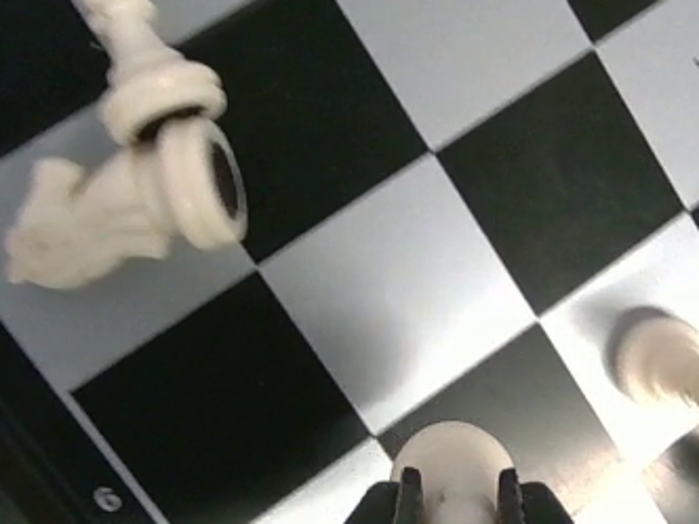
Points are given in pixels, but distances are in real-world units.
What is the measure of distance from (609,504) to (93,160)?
3.80 inches

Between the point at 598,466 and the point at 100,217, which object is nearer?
the point at 100,217

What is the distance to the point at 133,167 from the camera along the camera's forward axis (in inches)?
4.37

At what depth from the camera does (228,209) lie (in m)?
0.111

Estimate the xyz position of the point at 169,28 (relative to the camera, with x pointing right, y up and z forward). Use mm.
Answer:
(-25, 33, 120)

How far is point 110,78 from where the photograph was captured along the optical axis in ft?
0.392

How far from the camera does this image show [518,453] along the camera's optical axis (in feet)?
0.431

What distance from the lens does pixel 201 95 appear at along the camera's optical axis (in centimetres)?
11.0

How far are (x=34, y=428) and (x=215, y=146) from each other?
4.8 centimetres

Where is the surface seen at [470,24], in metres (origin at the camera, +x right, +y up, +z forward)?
(0.019, 0.037, 0.125)

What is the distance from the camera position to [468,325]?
12.9cm

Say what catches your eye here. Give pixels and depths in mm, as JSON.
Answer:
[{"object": "cream pawn", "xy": [453, 466], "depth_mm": 107}]

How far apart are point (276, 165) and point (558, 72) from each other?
46mm

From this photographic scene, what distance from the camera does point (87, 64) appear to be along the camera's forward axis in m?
0.119

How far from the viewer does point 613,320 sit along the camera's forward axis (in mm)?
131

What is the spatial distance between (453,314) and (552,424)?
25 millimetres
